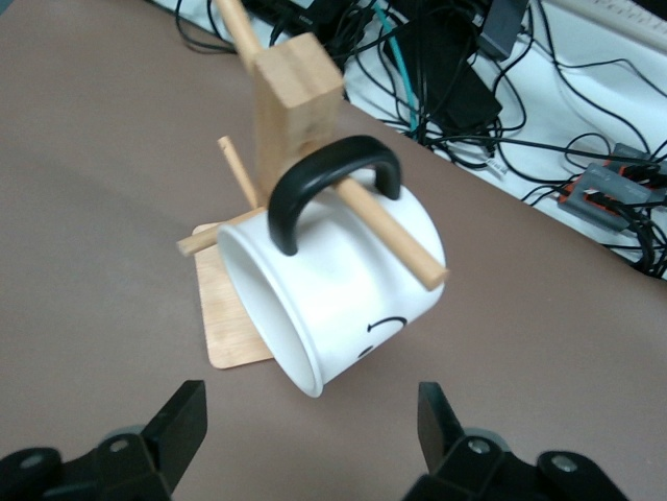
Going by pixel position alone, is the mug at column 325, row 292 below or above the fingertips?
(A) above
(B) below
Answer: (A)
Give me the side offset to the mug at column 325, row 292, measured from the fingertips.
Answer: Right by 0.6 centimeters.
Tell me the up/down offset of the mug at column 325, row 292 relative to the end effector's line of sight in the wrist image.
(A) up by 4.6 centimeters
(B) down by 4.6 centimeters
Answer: (A)
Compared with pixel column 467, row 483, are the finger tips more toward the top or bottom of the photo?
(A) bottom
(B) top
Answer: (B)
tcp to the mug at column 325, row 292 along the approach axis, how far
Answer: 1.0 centimeters.
